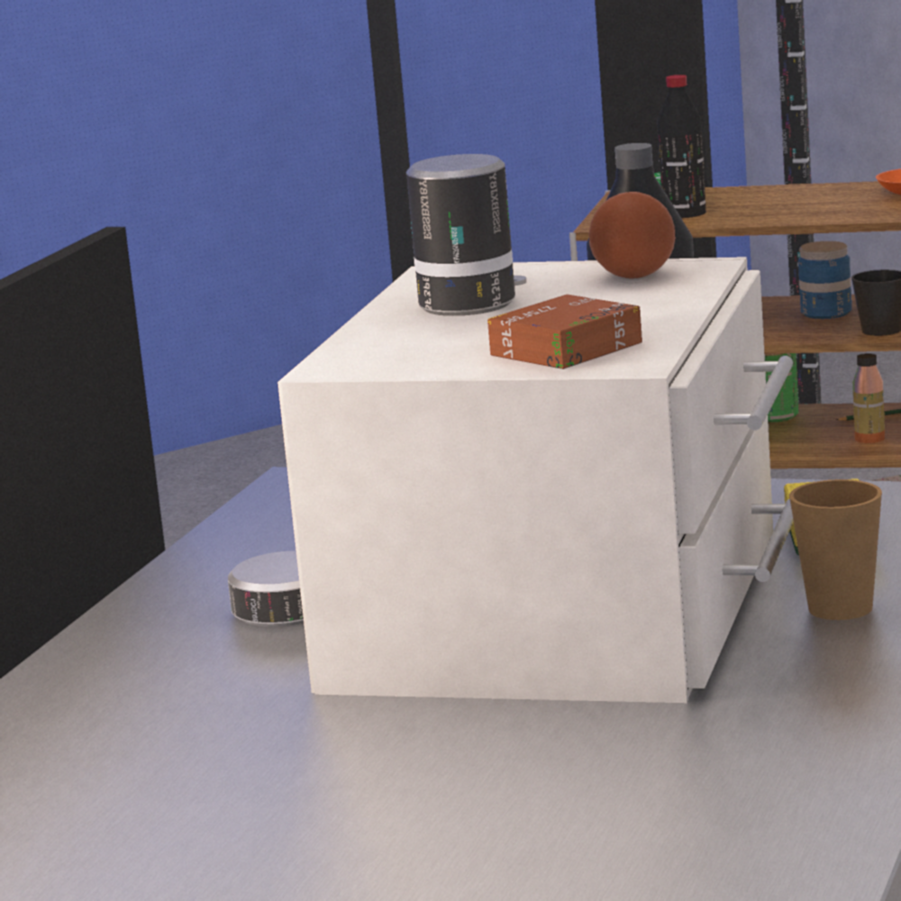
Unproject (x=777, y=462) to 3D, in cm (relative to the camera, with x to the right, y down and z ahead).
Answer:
(49.2, 1.8, 390.7)

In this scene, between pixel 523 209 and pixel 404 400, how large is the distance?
4165mm

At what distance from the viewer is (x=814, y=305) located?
156.21 inches

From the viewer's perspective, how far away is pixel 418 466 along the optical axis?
5.890 ft

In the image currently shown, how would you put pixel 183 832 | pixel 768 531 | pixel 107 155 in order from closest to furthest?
pixel 183 832, pixel 768 531, pixel 107 155

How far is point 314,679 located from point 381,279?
392.4 centimetres

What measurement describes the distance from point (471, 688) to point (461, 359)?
0.233m

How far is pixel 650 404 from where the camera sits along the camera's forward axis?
68.42 inches

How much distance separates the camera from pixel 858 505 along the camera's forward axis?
1.888 m

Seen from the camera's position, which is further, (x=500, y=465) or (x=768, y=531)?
(x=768, y=531)

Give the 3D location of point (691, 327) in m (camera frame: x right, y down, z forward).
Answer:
(0.172, -0.088, 1.855)

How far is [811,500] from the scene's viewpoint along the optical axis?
1947mm

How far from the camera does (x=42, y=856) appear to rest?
164.7cm

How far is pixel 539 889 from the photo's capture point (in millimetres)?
1543

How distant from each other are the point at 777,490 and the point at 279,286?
3478 millimetres

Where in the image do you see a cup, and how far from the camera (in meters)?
[837, 545], 1.898 meters

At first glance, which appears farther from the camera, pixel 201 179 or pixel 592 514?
pixel 201 179

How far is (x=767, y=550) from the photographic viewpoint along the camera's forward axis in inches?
74.45
